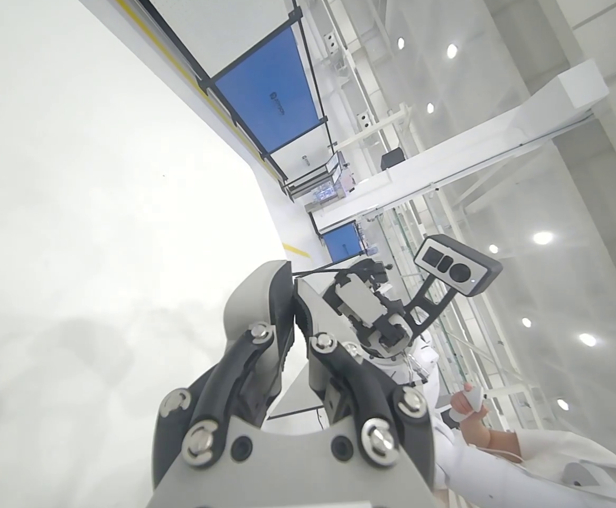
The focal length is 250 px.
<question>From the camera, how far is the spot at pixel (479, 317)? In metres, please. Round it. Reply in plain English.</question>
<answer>4.6 m.</answer>
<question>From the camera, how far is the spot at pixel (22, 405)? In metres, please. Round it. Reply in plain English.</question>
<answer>0.1 m.</answer>
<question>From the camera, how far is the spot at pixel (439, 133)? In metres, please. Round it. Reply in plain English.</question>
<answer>4.4 m.</answer>
